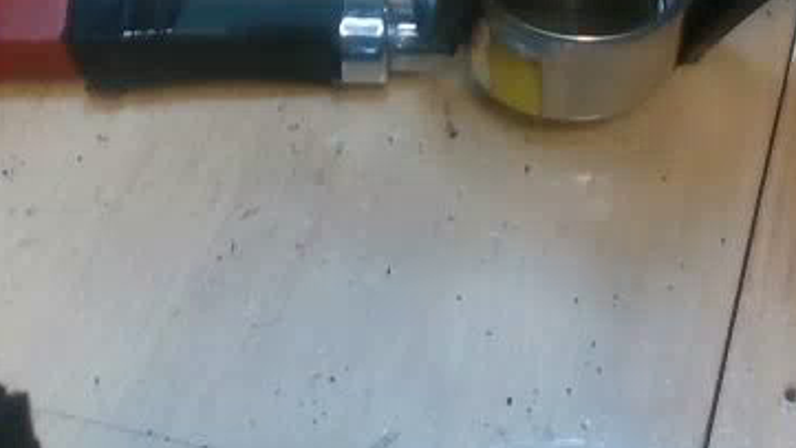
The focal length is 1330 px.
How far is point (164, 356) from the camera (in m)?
0.327
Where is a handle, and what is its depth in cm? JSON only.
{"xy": [144, 27], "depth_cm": 33.8}
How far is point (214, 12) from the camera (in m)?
0.342
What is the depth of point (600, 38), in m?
0.312
